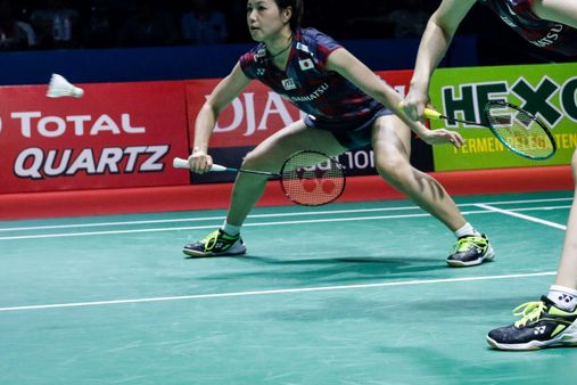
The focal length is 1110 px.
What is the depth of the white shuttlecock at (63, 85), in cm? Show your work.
Endpoints: (46, 92), (84, 92)
Actual span ≈ 20.3 cm
Apparent span = 84 - 46 = 38 px
Distance = focal length × actual span / apparent span = 1110 × 20.3 / 38 = 593.0 cm
